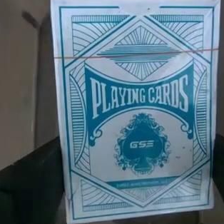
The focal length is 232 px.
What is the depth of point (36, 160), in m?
0.078
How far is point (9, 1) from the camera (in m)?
0.181
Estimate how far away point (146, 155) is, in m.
0.091
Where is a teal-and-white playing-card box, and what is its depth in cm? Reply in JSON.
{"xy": [135, 107], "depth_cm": 8.8}
